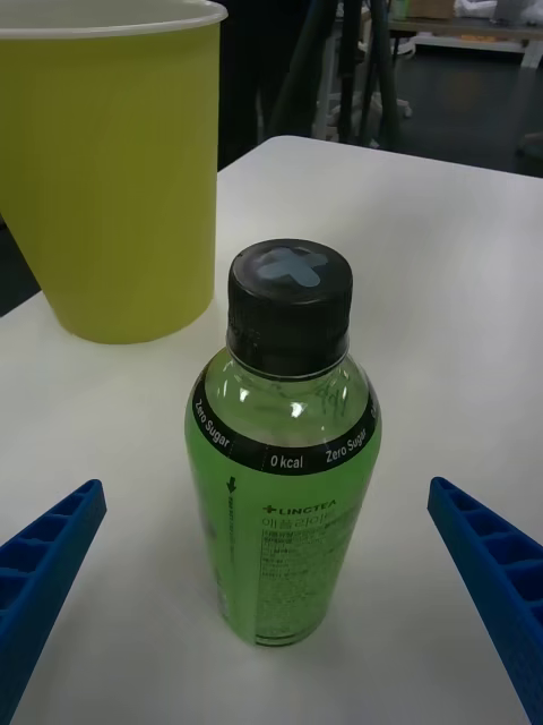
Query: I need to know whether the cap located at 282,308 is narrow enough for fingers that open to 4.1 centimeters. Is it? Yes or no?
Result: yes
Query: To be placed on the bottle located at 283,446, does the cap located at 282,308 have to go down or up in the frame?
Result: down
